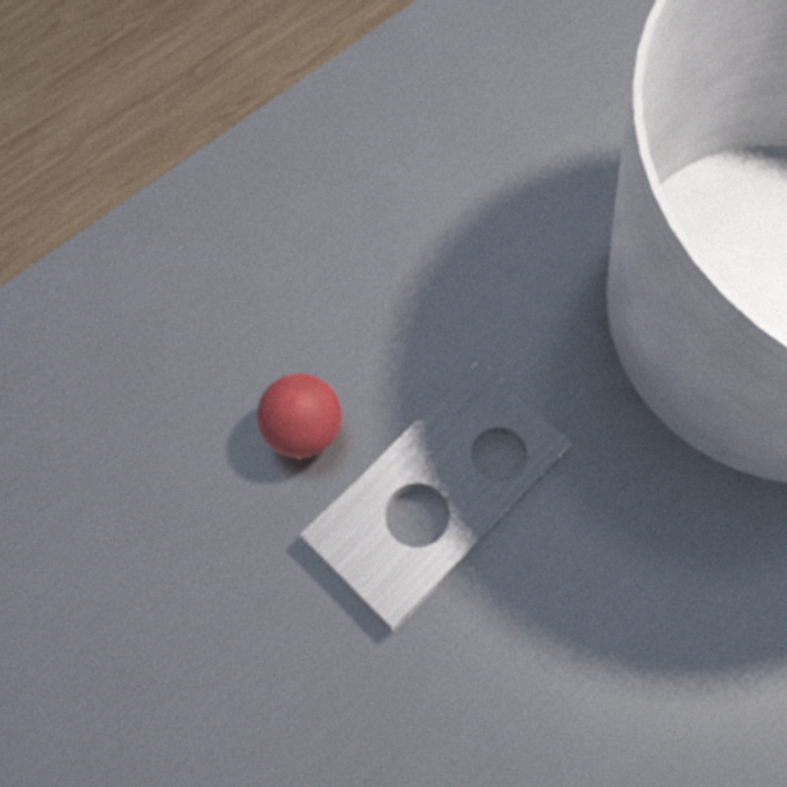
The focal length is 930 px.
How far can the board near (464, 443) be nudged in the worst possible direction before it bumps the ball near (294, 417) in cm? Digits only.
2.0

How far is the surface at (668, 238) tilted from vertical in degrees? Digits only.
4

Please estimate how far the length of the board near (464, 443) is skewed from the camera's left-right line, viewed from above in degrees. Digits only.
45

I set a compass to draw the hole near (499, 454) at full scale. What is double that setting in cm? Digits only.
2.7

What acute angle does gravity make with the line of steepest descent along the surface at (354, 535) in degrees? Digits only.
90

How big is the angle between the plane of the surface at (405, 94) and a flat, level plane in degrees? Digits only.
0

